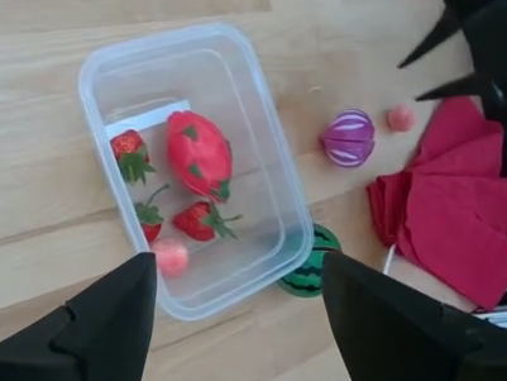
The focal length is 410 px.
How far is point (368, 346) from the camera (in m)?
0.08
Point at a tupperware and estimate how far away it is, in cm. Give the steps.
Location: (96, 79)
Edge pixels: (152, 35), (246, 298)
Apparent span = sqrt((246 - 152)^2 + (298 - 35)^2) = 279 px
Physical span: about 17.4 cm
Distance from the camera = focal length * physical span / apparent span = 410 * 17.4 / 279 = 25.6 cm
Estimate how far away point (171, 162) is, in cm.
31.0
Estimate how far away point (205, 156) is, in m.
0.30
